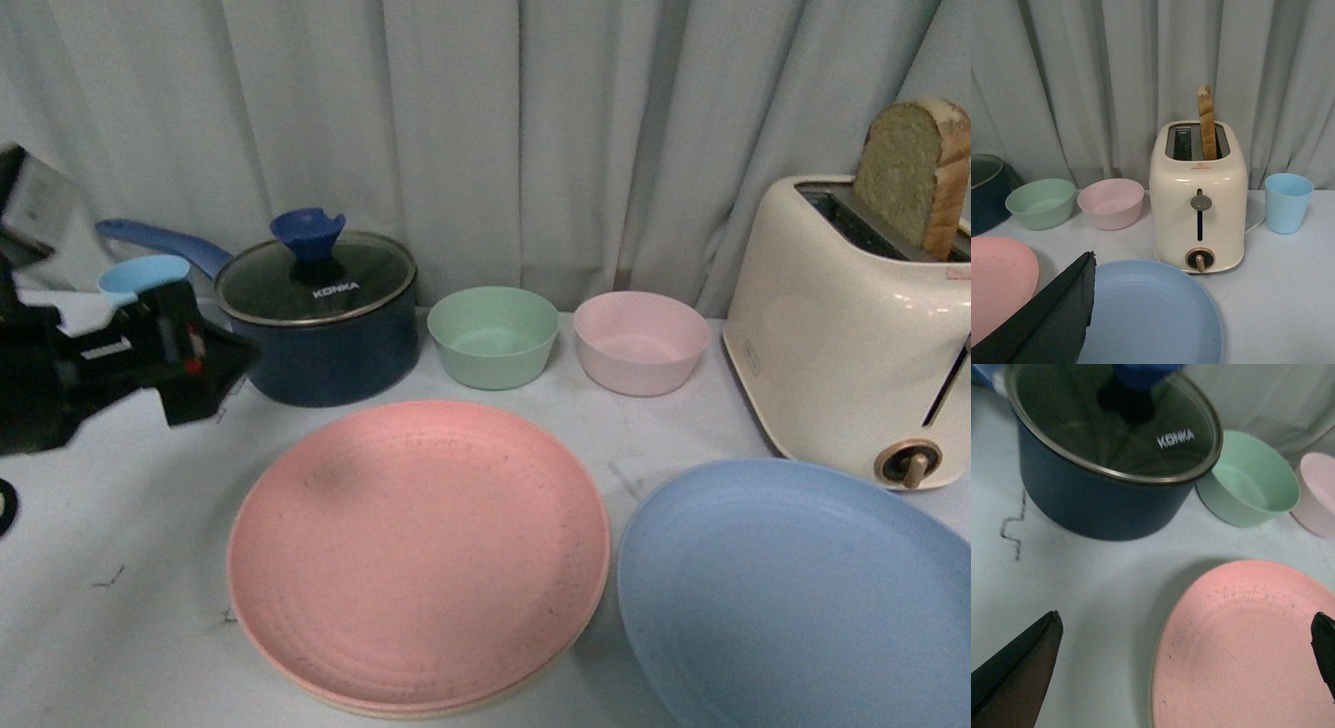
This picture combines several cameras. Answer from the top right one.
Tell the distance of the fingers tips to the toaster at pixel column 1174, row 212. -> Estimated at 27.7cm.
